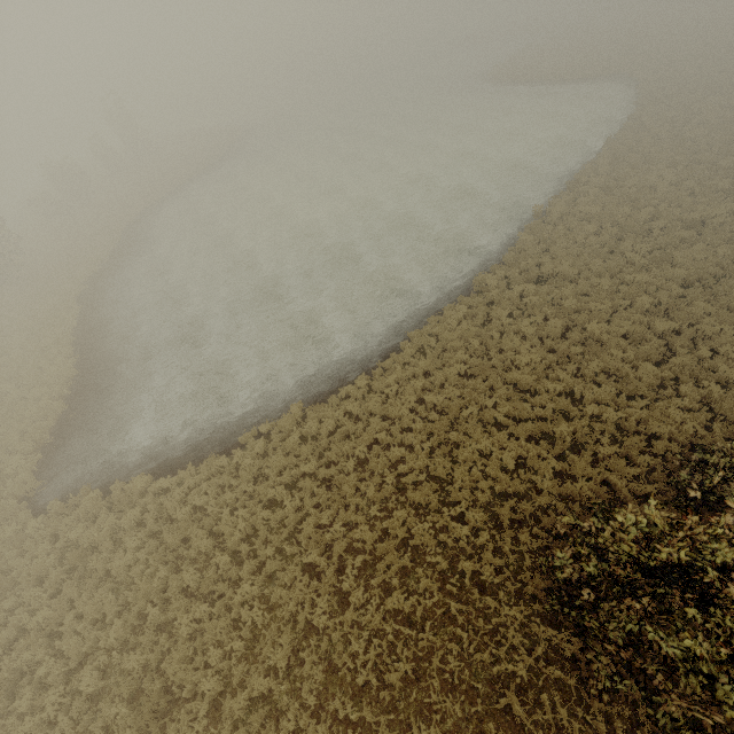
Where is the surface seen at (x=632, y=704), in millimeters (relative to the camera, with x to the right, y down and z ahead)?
(5511, 7010, 7617)

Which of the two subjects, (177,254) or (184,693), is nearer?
(184,693)

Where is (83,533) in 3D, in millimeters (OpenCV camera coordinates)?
(-9747, 5730, 12602)

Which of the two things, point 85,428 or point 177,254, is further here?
point 177,254

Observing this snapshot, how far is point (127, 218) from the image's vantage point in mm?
34844

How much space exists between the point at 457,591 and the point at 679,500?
6.56m

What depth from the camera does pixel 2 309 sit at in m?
25.7

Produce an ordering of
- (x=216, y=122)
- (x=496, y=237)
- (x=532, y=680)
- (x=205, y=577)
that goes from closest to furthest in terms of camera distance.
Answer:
(x=532, y=680)
(x=205, y=577)
(x=496, y=237)
(x=216, y=122)

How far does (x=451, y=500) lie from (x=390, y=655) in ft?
13.7

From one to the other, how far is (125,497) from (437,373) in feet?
39.9

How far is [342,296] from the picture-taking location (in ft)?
66.5

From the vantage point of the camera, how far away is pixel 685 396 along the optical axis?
1185cm

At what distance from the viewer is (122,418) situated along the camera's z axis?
1680cm

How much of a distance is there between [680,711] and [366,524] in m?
7.11

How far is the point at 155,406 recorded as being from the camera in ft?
55.6

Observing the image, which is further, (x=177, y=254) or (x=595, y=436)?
(x=177, y=254)

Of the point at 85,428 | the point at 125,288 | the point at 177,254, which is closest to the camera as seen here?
the point at 85,428

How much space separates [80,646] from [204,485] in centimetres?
512

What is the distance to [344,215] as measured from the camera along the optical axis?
27.7 m

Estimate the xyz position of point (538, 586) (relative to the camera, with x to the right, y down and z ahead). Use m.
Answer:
(4.22, 5.41, 9.04)
